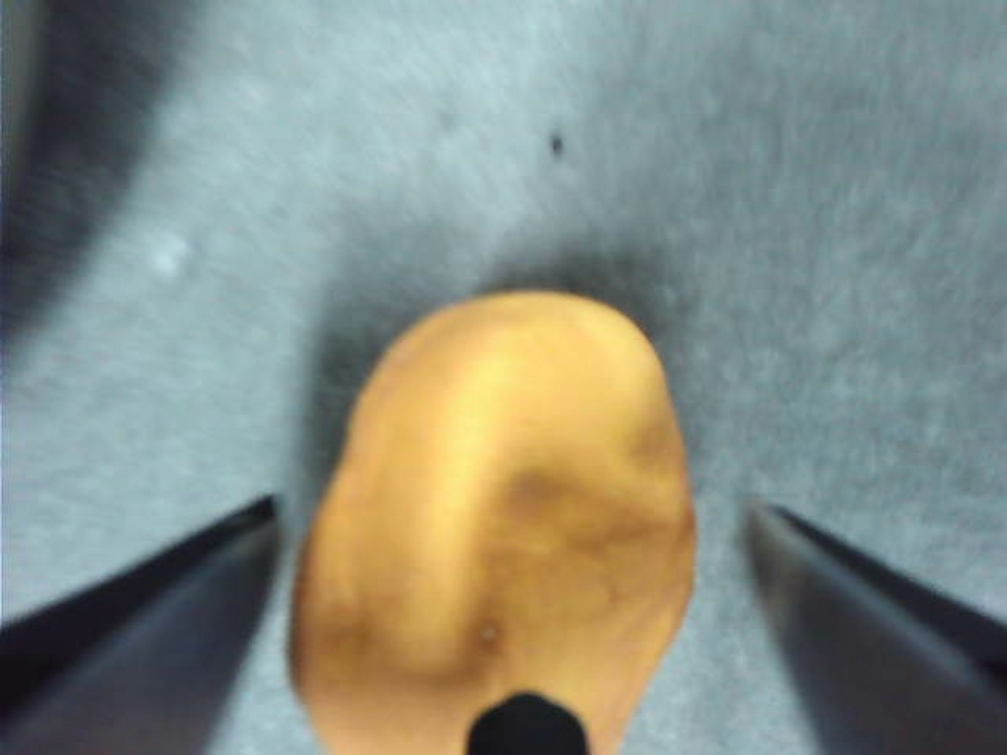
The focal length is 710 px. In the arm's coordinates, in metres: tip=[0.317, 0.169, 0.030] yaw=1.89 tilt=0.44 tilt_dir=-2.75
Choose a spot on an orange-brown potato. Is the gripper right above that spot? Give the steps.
Orange-brown potato: pixel (501, 546)
Spot straight below the gripper: (515, 512)
Error right in the picture ≈ -0.001 m
Error up in the picture ≈ 0.000 m
Picture right, in the arm's axes = (cos(yaw), sin(yaw)) = (cos(1.89), sin(1.89)) = (-0.314, 0.949)
Picture up, in the arm's axes = (-sin(yaw), cos(yaw)) = (-0.949, -0.314)
Move = error right × picture right + error up × picture up = -0.001 × (-0.314, 0.949) + 0.000 × (-0.949, -0.314) = (0.000, -0.001) m
Goal = tip + move = (0.317, 0.169) + (0.000, -0.001) = (0.317, 0.168) m
Distance to move = √(0.000² + (-0.001)²) = 0.001 m
Lined up (within 0.02 m)? 0.001 < 0.02, so yes
